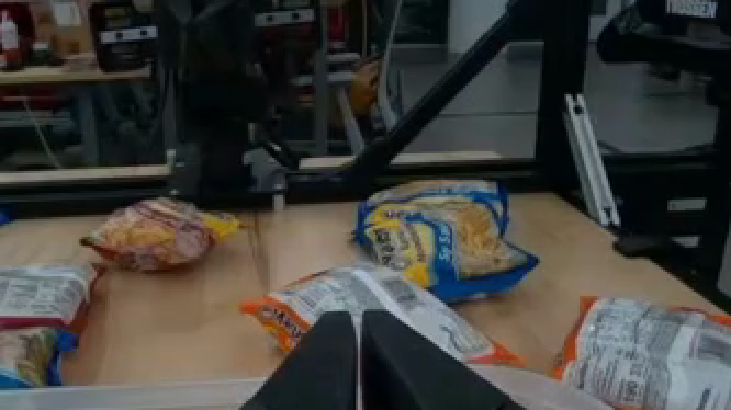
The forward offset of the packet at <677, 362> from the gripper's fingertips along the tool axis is 10 in.
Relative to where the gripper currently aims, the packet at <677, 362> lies 8 in to the right and 6 in down.
